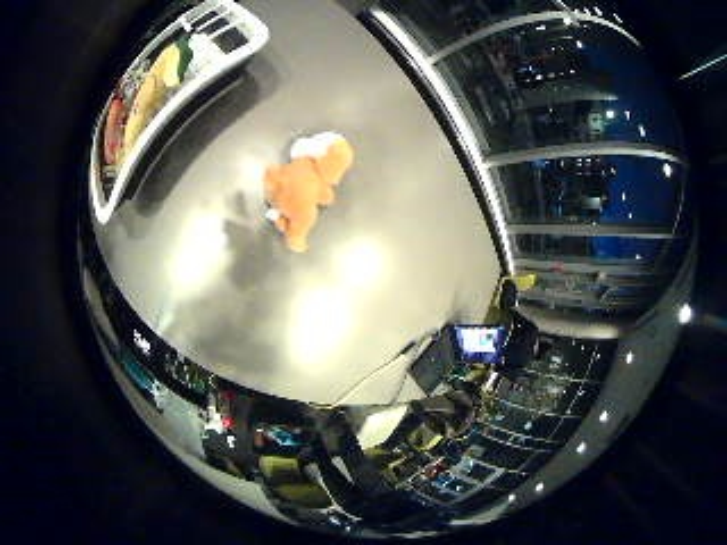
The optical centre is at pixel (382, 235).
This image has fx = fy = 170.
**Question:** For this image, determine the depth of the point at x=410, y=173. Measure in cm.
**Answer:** 47.1

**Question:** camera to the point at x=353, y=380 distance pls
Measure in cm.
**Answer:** 36.4

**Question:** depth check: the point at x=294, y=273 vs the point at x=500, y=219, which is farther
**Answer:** point at x=500, y=219

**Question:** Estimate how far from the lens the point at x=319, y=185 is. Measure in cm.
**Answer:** 24.8

